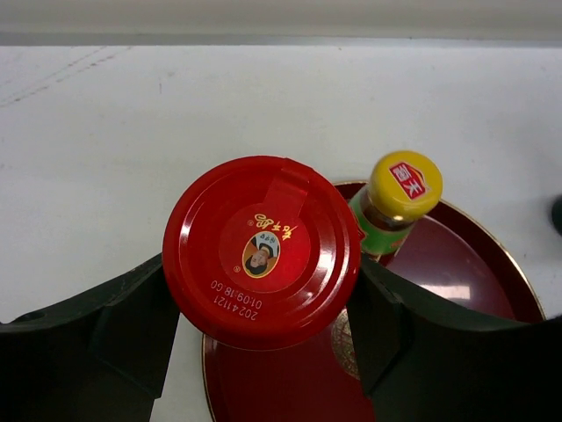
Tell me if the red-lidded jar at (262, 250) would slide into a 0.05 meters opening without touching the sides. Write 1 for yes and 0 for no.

0

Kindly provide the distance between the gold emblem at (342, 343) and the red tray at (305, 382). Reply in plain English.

Estimated: 0.049 meters.

